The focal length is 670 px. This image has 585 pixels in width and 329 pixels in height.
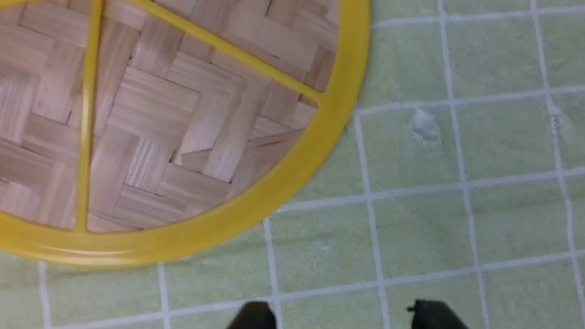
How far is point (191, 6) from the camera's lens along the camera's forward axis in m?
0.28

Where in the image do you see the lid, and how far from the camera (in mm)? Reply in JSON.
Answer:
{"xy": [150, 247], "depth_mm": 273}

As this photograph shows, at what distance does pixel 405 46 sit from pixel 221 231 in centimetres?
11.9

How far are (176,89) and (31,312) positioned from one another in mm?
108

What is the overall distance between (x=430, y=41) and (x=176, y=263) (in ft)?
0.50

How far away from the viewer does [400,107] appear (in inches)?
11.88

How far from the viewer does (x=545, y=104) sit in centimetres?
30.9

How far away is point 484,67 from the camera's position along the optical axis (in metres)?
0.31

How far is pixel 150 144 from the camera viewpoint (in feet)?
0.89

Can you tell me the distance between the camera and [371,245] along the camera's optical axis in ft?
0.96

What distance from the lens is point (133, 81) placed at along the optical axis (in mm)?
269

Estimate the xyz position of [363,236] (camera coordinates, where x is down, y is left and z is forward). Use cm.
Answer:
(3.2, -3.2, 29.3)

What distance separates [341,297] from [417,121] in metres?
0.09

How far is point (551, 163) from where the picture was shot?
30.6 cm

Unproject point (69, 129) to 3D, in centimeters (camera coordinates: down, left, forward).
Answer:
(-1.4, 8.6, 26.8)
